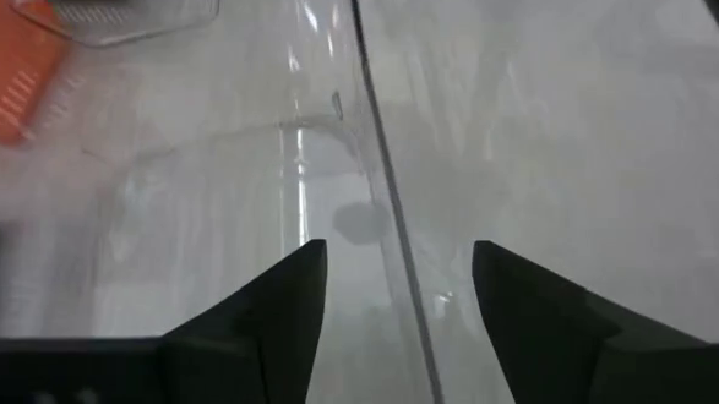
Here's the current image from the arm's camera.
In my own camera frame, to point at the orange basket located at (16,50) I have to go up.
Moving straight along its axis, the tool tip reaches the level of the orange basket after 5.7 inches.
